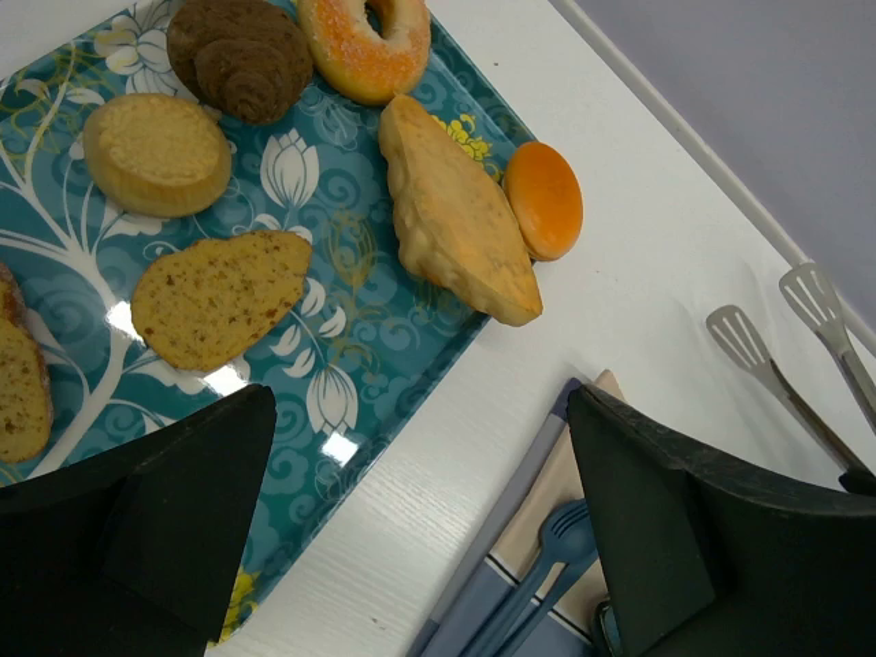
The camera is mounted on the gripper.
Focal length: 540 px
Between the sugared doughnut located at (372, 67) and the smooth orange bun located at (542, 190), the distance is 0.13 m.
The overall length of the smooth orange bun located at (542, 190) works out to 0.08 m.
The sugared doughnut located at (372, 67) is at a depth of 0.32 m.
